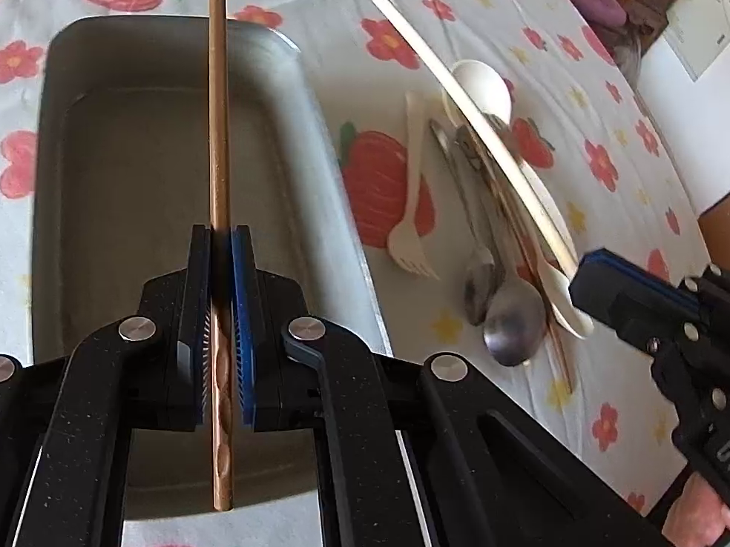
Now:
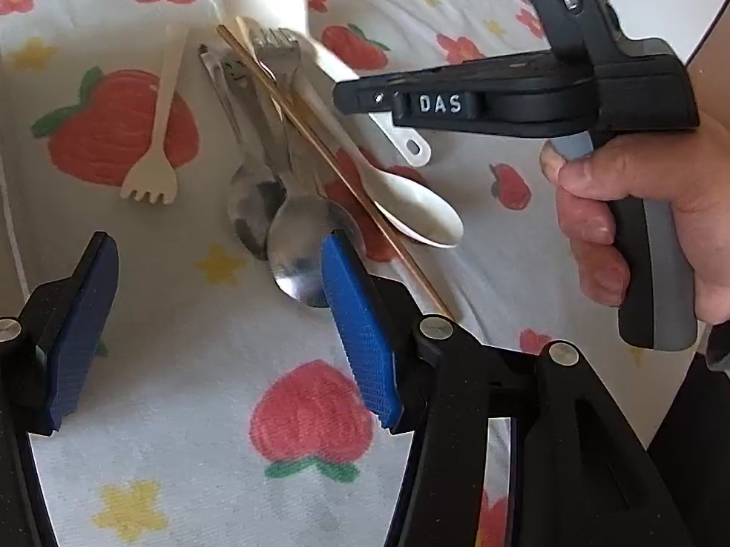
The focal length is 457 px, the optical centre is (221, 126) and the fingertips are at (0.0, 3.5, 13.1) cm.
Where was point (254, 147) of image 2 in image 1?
[478, 230]
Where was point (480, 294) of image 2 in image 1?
[586, 373]
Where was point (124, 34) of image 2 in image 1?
[366, 90]
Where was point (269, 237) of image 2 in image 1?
[488, 309]
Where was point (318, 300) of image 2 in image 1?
[509, 361]
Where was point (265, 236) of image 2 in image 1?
[485, 307]
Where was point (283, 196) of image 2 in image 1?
[502, 278]
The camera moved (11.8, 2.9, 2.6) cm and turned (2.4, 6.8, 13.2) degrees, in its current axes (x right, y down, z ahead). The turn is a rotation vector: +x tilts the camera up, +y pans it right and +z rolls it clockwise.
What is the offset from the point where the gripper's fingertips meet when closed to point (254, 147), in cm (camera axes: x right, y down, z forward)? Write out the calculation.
Match in image 1: (478, 230)
Lens distortion: too large to triangulate
Depth ~ 22.7 cm
Right of the camera = (x - centre x) * depth / focal length = (254 - 221) * 22.7 / 457 = 1.6 cm
Down from the camera = (y - centre y) * depth / focal length = (147 - 126) * 22.7 / 457 = 1.0 cm
Offset = (right, down, depth) - fingertips = (1.6, 1.0, 22.7) - (0.0, 3.5, 13.1) = (1.6, -2.5, 9.6) cm
Would the fingertips close on that exact spot? no
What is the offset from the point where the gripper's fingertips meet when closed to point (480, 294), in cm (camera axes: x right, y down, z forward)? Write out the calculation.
Match in image 1: (586, 373)
Lens distortion: too large to triangulate
Depth ~ 19.2 cm
Right of the camera ~ 13.0 cm
Down from the camera ~ 8.5 cm
Offset = (right, down, depth) - fingertips = (13.0, 8.5, 19.2) - (0.0, 3.5, 13.1) = (13.0, 5.0, 6.1) cm
Would the fingertips close on that exact spot? no
